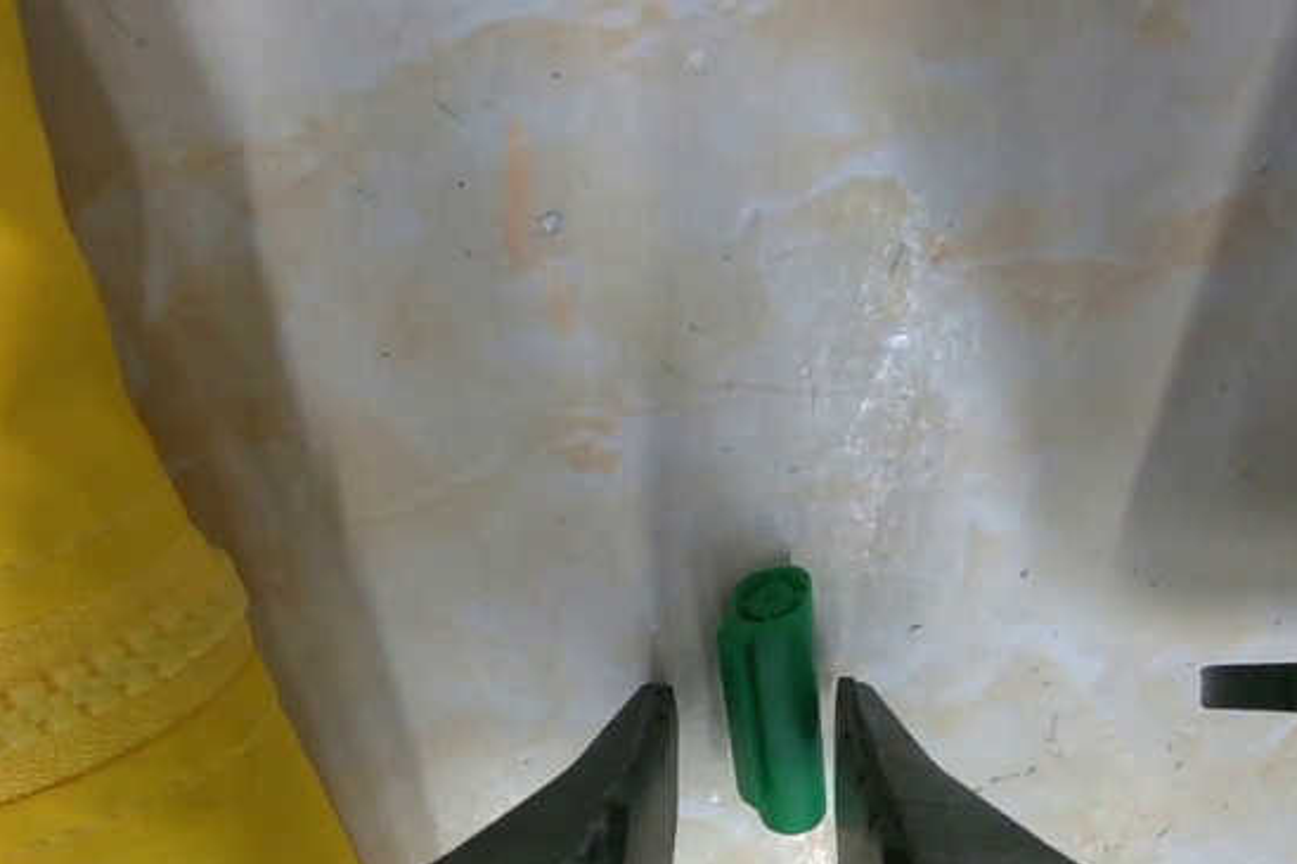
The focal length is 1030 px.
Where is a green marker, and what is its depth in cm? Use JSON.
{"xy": [768, 616], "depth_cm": 13.8}
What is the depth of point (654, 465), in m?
0.13
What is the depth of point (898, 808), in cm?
9.2
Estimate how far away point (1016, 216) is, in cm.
12.8
